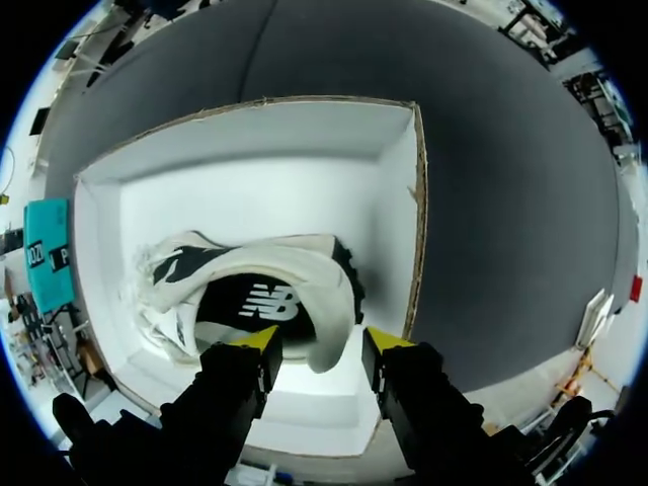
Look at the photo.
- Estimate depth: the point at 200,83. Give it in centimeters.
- 18.7 centimeters
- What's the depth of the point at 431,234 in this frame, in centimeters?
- 20.0 centimeters
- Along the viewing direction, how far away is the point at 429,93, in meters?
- 0.177 meters
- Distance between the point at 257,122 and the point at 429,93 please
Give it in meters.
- 0.202 meters
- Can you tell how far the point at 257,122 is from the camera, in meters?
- 0.117 meters
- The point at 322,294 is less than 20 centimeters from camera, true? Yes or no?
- Yes
